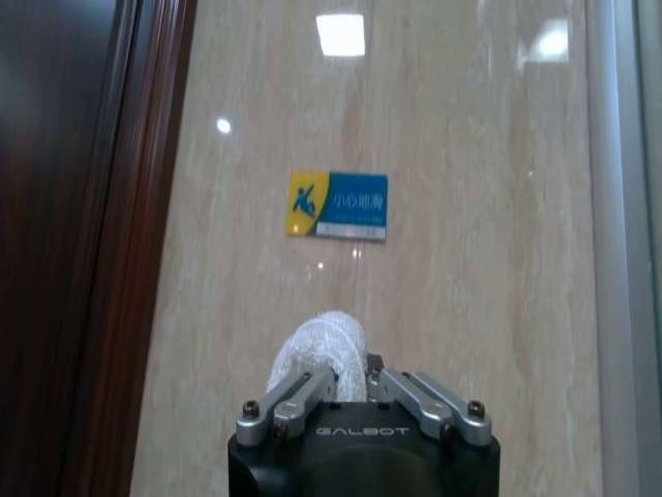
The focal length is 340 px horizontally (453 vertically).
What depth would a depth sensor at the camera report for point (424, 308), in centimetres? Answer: 36.2
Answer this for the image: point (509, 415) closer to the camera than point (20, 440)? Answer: Yes
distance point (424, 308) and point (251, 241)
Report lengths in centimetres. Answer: 20.5
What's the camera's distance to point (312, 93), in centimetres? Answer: 41.3
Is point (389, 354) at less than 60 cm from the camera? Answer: Yes
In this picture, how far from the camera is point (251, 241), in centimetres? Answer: 39.4
